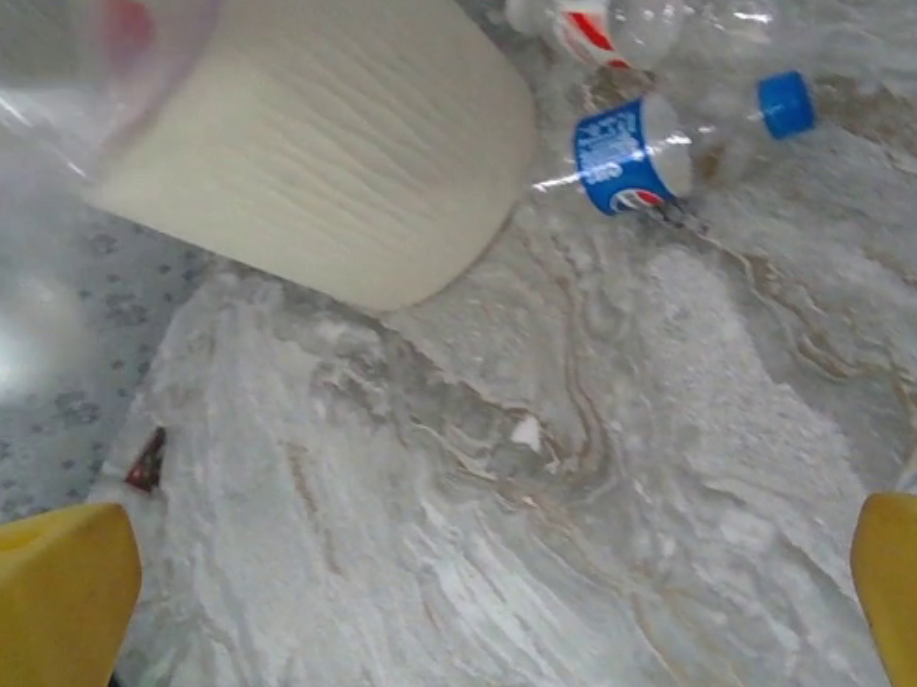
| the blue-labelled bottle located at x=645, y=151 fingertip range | 29.5 cm. |
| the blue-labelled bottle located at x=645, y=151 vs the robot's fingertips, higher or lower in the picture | Higher. |
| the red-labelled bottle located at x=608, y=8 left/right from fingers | Right 6.9 cm. |
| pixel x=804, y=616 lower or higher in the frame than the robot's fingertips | Lower. |
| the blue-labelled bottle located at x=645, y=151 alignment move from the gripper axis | Right 7.8 cm / down 3.4 cm. |
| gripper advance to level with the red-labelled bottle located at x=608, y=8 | 36.9 cm. |
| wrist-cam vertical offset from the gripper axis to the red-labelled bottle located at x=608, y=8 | Up 2.5 cm. |
